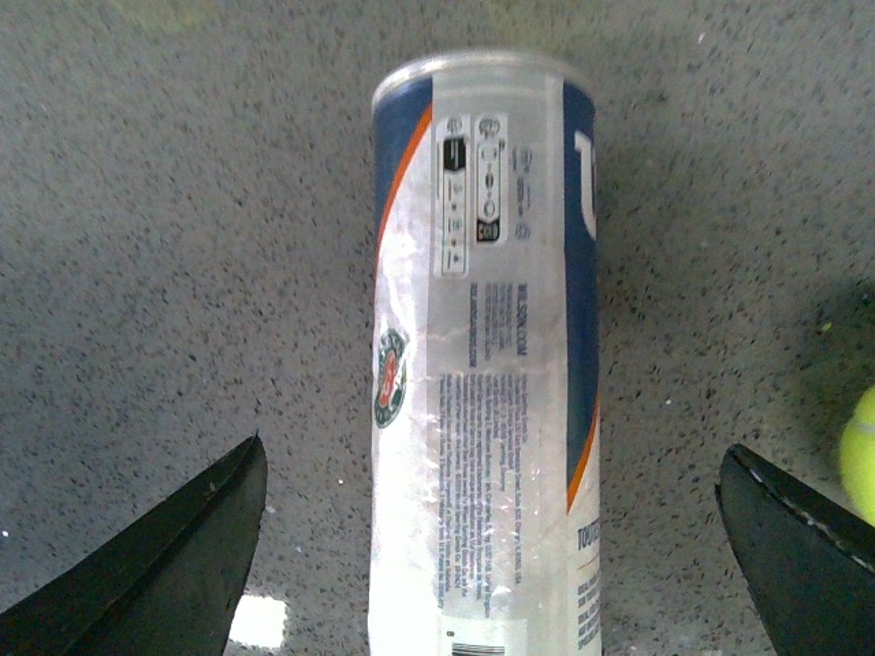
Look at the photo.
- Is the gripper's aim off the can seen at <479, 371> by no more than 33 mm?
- Yes.
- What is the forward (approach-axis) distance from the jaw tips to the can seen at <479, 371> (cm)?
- 5.0 cm.
